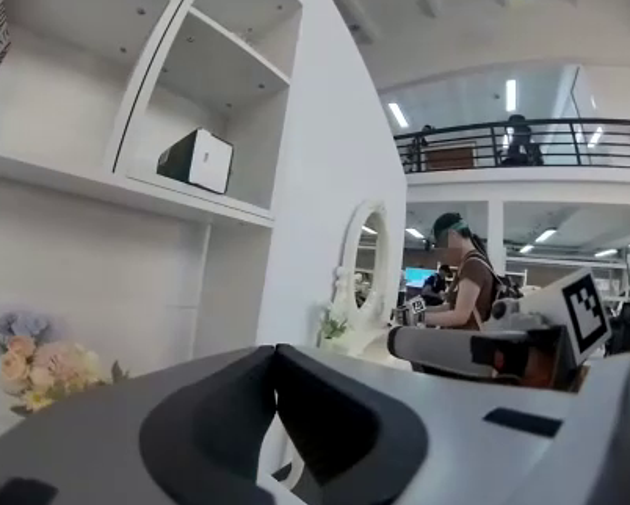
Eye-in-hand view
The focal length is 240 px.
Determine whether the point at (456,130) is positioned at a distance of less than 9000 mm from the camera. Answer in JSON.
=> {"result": true}
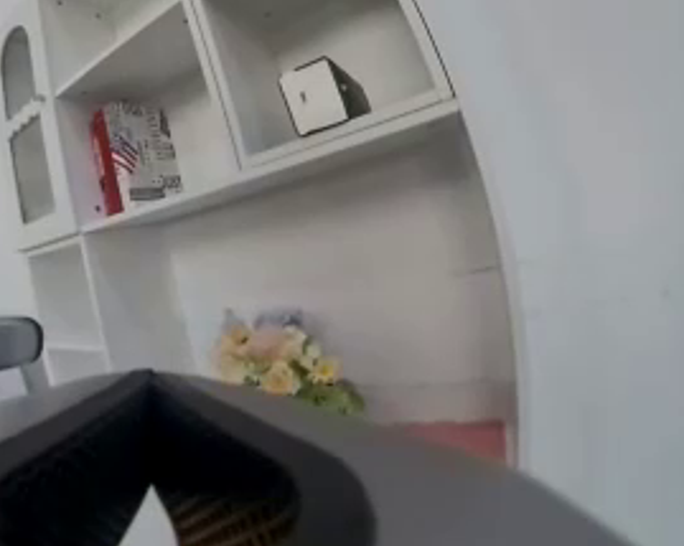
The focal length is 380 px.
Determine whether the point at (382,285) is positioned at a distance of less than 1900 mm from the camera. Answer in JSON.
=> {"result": true}
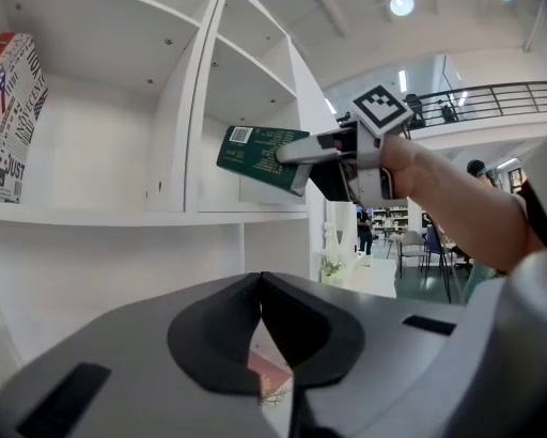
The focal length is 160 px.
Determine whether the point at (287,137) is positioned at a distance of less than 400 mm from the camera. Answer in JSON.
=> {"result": true}
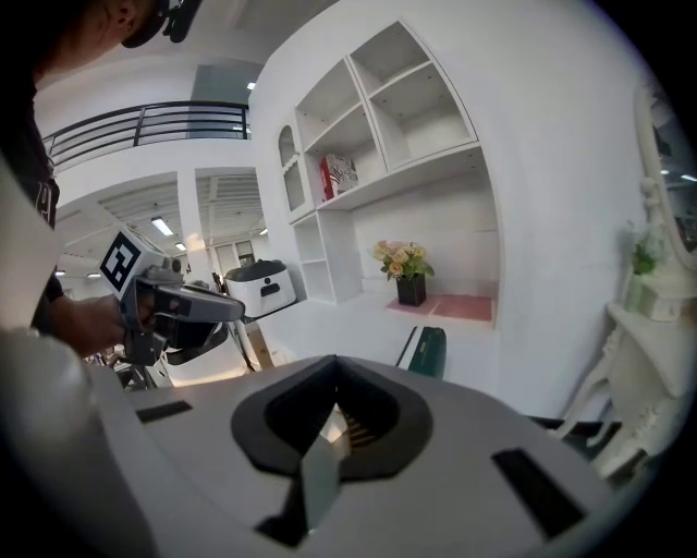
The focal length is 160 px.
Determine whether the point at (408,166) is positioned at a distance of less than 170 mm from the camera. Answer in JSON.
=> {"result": false}
